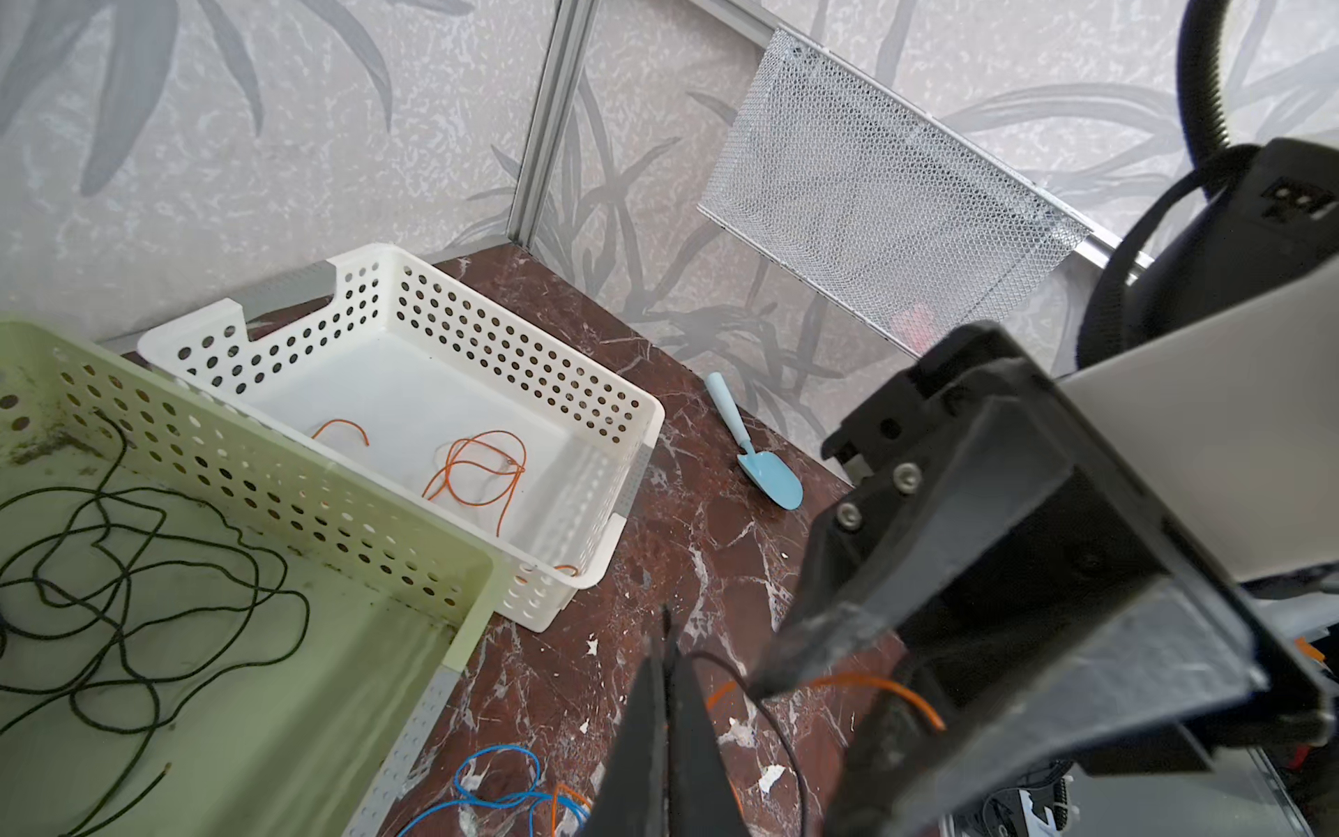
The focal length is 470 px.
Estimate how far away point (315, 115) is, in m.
0.413
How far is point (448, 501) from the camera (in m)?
0.372
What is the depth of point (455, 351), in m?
0.465
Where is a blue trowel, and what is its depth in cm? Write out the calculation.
Location: (761, 463)
Endpoints: (706, 387), (796, 510)
Size in the image = √((796 − 706)² + (510 − 387)²) = 152 px
Actual size ≈ 19.3 cm
Depth = focal length × actual size ÷ size in the image = 470 × 19.3 ÷ 152 = 59.7 cm
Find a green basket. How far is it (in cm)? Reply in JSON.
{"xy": [291, 473], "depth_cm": 27.1}
